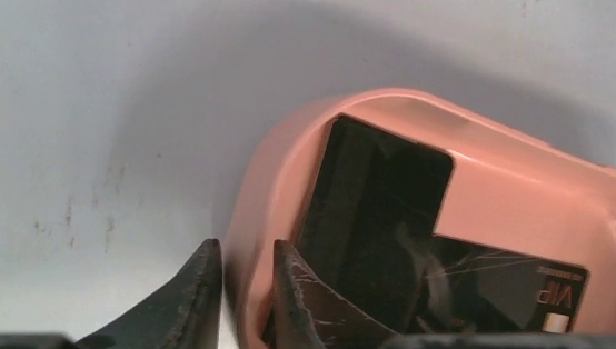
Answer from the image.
Query: Depth order question: does pixel (278, 189) come after pixel (161, 268) going away from the camera?
Result: no
Query: Is it pixel (127, 263) or pixel (386, 73) that's farther from the camera?
Result: pixel (386, 73)
Query: Looking at this photo, what's the depth of pixel (558, 147)? Roughly is fine. Say it as you would aloud.
Result: twenty-two centimetres
Query: Please give distance of pixel (161, 268) from pixel (278, 189). Roughly is fine. Say it as you would aloud.
Result: five centimetres
Query: Q: distance between pixel (378, 315) and pixel (493, 146)? Roughly is fine. Say it as you would aloud.
Result: seven centimetres
Query: How much distance separates the camera from pixel (493, 146)? Roughly is fine. Say it as you would aloud.
Result: eighteen centimetres
